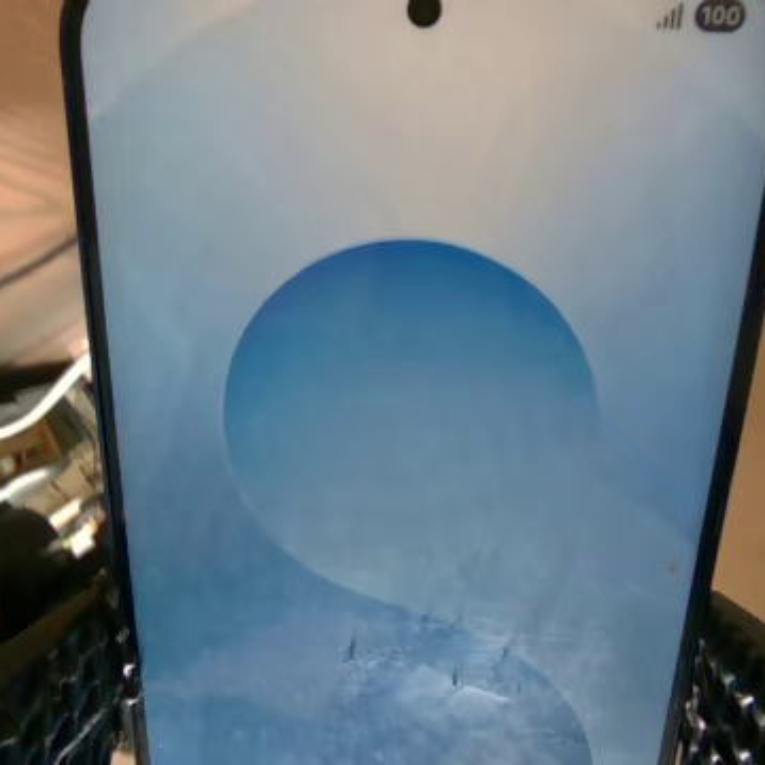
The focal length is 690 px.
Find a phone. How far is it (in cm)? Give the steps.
Position in the image: (432, 200)
Edges: (98, 382), (749, 382)
Size in pixels = 749 - 98 = 651 px
Actual size ≈ 7.4 cm
Depth = focal length · actual size / size in pixels = 690 · 7.4 / 651 = 7.8 cm
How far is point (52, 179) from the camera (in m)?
0.33
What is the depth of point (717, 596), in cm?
9.3
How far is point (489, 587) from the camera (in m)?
0.09
